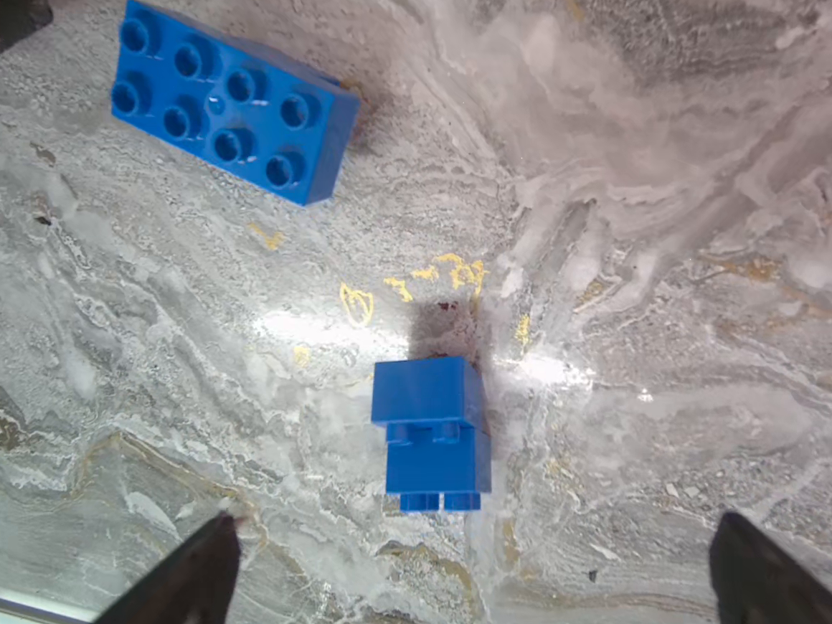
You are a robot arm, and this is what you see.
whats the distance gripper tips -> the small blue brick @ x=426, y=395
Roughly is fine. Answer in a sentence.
From the fingertips, the distance to the small blue brick @ x=426, y=395 comes to 7 cm.
